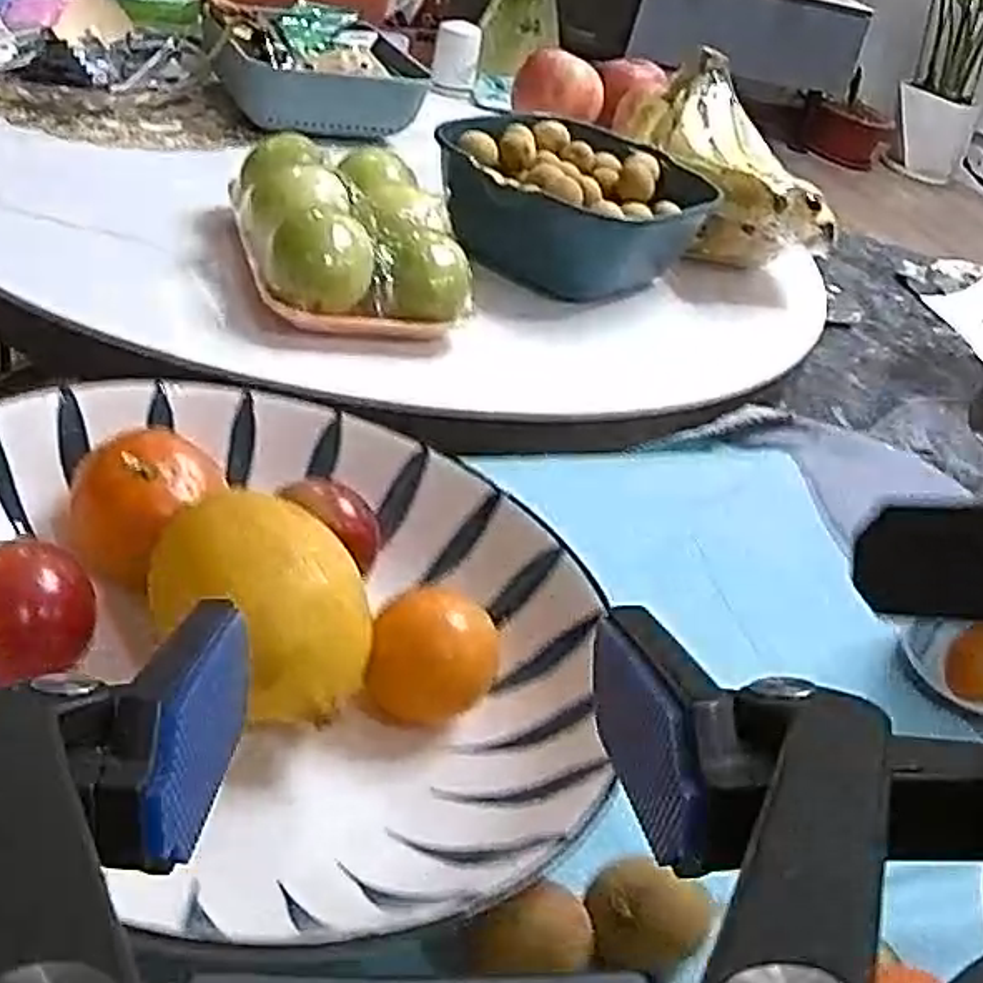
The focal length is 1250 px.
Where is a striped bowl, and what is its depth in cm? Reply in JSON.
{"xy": [353, 829], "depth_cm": 24.9}
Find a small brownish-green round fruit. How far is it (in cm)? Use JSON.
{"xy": [649, 918], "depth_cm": 22.7}
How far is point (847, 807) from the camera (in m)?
0.083
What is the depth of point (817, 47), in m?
2.908
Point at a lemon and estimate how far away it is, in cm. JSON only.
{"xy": [251, 551], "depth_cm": 25.8}
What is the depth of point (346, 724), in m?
0.278
